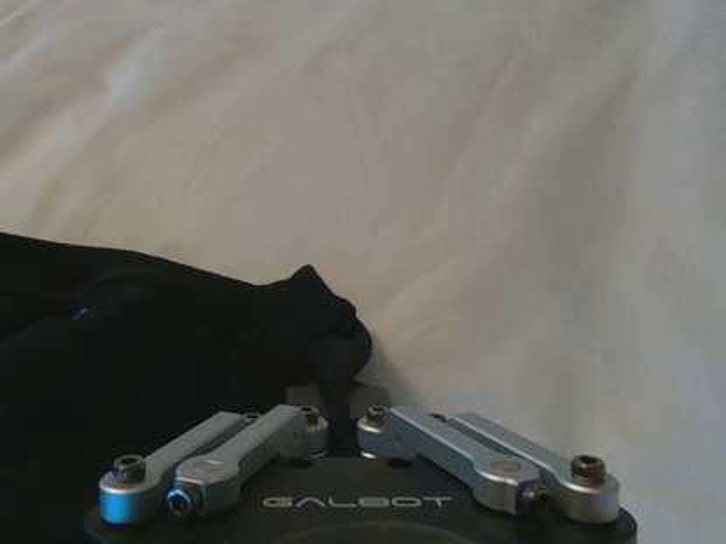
Prompt: ok so point column 390, row 105 and the cloth at pixel column 317, row 308, which one is further away from the camera in this shot
Response: point column 390, row 105

Prompt: ok so point column 534, row 420 and point column 265, row 42, which one is further away from the camera in this shot
Response: point column 265, row 42

Prompt: ok so point column 532, row 70 and point column 74, row 251, which one is further away from the camera in this shot
Response: point column 532, row 70

Prompt: ok so point column 462, row 317 and point column 356, row 142, which one is further away from the camera in this shot
Response: point column 356, row 142

